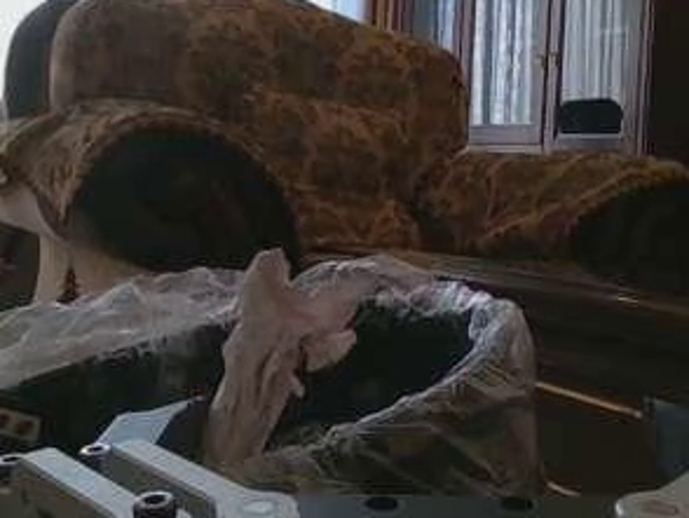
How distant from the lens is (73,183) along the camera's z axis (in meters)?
1.167

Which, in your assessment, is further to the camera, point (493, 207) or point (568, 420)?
point (493, 207)

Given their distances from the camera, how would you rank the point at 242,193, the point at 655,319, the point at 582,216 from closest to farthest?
the point at 655,319, the point at 242,193, the point at 582,216

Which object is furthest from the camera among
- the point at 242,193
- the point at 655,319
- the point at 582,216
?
the point at 582,216

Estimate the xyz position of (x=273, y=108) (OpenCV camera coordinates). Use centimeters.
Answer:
(-14.4, -30.5, 185.5)

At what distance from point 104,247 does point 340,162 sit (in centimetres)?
75.6

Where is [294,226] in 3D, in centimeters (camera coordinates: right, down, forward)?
(-7.1, -4.8, 131.1)

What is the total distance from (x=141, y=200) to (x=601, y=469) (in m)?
0.682

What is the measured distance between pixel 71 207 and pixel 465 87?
4.191 ft

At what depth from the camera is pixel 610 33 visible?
121.15 inches

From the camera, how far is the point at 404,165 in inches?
79.25

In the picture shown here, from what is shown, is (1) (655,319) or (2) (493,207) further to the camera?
(2) (493,207)

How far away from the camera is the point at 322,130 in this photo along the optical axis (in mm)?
1869

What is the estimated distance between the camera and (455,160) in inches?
82.22

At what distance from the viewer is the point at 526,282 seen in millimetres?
838

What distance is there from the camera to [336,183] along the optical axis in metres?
1.858

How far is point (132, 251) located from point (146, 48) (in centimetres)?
71.3

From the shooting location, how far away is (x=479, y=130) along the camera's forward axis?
3638 millimetres

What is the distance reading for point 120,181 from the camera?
1187mm

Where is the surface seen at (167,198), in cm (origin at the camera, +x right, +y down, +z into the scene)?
(-23.2, -8.1, 121.7)

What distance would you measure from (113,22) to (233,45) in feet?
0.814

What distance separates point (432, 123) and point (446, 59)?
0.564ft
